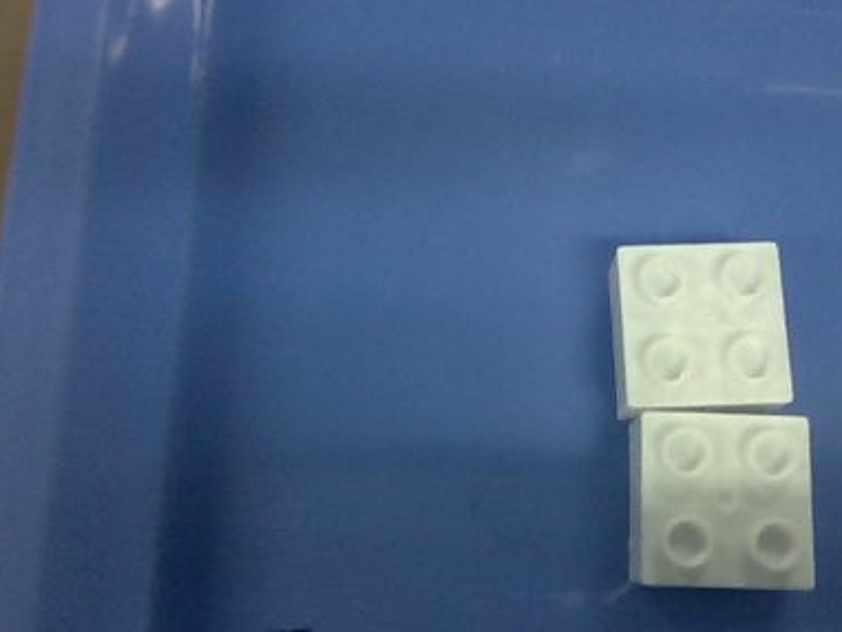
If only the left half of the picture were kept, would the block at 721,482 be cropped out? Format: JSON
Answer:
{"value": "yes"}
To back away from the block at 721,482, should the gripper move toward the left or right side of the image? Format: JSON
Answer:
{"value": "left"}
